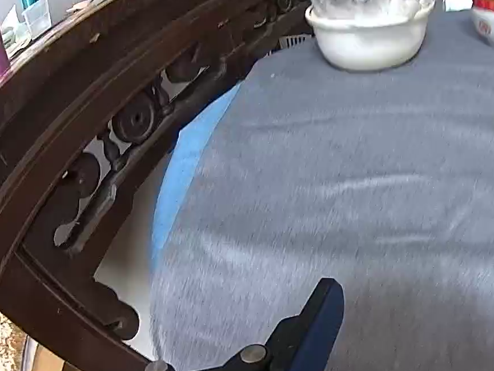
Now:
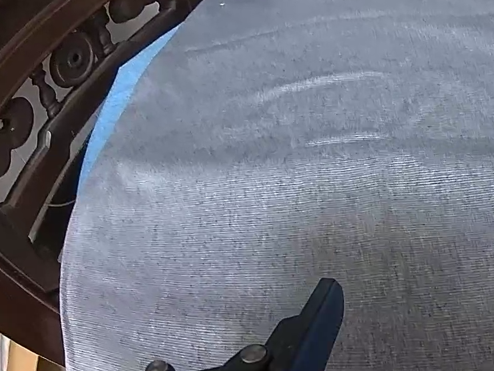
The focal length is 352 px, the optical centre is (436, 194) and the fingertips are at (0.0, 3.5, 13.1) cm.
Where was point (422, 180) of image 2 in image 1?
[460, 276]
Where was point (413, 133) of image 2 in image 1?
[452, 236]
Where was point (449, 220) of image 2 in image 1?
[477, 307]
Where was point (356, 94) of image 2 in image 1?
[407, 197]
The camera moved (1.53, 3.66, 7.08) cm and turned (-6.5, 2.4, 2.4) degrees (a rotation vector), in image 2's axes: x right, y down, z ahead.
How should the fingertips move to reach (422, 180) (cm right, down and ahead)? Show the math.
In image 1: (460, 276)
Lens distortion: small
Without the rotation = (460, 276) rotated by (6.5, -2.4, -2.4) degrees = (447, 234)
Parallax in y = 234 - 180 = 54 px
Pixels from centre = 234 - 194 = 40 px
Depth = (focal length · move down - pixels from centre · move ahead) / parallax = (352 · 3.66 - 40 · 7.08) / 54 = (1288.32 - 283.2) / 54 = 1005.12 / 54 = 18.6 cm
Right of the camera = (x - centre x) · depth / focal length = (422 - 436) · 18.6 / 352 = -0.7 cm
Down from the camera = (y - centre y) · depth / focal length = (180 - 194) · 18.6 / 352 = -0.7 cm
From the fingertips = (right, down, depth) - fingertips = (-0.7, -0.7, 18.6) - (0.0, 3.5, 13.1) = (-0.7, -4.2, 5.5) cm
Between the fingers? no
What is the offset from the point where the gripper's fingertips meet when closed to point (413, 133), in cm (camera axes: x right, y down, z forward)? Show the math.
In image 1: (452, 236)
Lens distortion: small
Without the rotation = (452, 236) rotated by (6.5, -2.4, -2.4) degrees = (438, 195)
Parallax in y = 195 - 133 = 62 px
Pixels from centre = 195 - 194 = 1 px
Depth = (focal length · move down - pixels from centre · move ahead) / parallax = (352 · 3.66 - 1 · 7.08) / 62 = (1288.32 - 7.08) / 62 = 1281.24 / 62 = 20.7 cm
Right of the camera = (x - centre x) · depth / focal length = (413 - 436) · 20.7 / 352 = -1.4 cm
Down from the camera = (y - centre y) · depth / focal length = (133 - 194) · 20.7 / 352 = -3.6 cm
From the fingertips = (right, down, depth) - fingertips = (-1.4, -3.6, 20.7) - (0.0, 3.5, 13.1) = (-1.4, -7.1, 7.6) cm
Between the fingers? no
